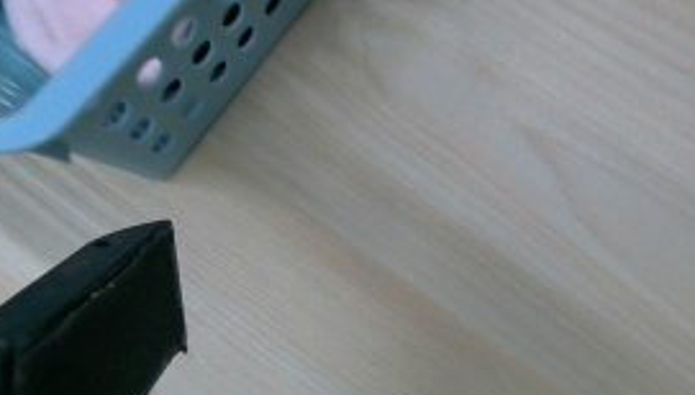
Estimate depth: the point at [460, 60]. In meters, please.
Approx. 0.205 m.
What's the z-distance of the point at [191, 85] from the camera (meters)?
Approx. 0.183 m.
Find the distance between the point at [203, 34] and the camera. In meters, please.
Approx. 0.171 m.
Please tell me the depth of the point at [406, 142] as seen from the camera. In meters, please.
Approx. 0.203 m.
